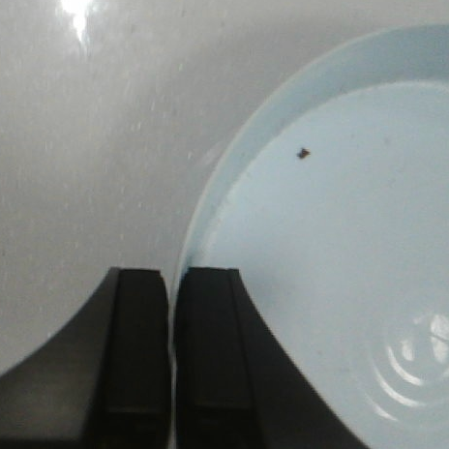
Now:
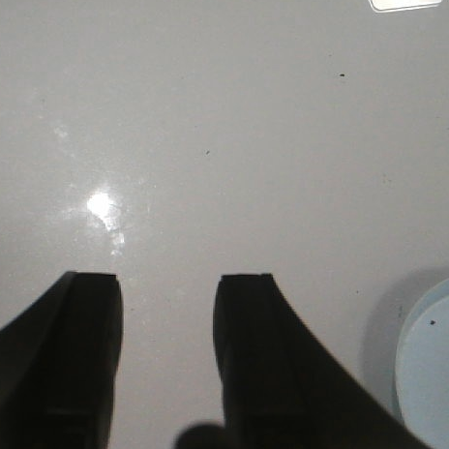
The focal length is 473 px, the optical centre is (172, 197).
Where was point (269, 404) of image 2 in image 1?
on the gripper
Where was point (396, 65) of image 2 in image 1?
out of view
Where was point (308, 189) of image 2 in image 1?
out of view
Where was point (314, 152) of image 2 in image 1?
out of view
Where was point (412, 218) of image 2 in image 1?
out of view
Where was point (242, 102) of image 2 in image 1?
out of view
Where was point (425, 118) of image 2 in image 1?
out of view
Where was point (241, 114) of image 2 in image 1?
out of view
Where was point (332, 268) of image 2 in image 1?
out of view
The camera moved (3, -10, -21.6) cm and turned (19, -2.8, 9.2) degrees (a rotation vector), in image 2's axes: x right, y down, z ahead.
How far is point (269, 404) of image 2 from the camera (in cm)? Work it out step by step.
Same point in image 1: it moves with the camera, so can't triangulate
Depth by eye ≈ 7.4 cm
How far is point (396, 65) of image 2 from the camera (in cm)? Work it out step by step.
Same point in image 1: out of view, so can't triangulate
Depth by eye ≈ 48.6 cm
